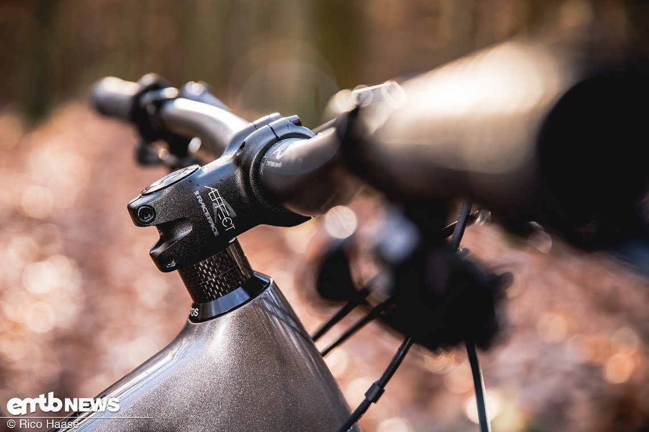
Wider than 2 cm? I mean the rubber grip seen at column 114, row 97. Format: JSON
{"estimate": true}
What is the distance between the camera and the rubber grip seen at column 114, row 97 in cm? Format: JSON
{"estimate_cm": 70.8}
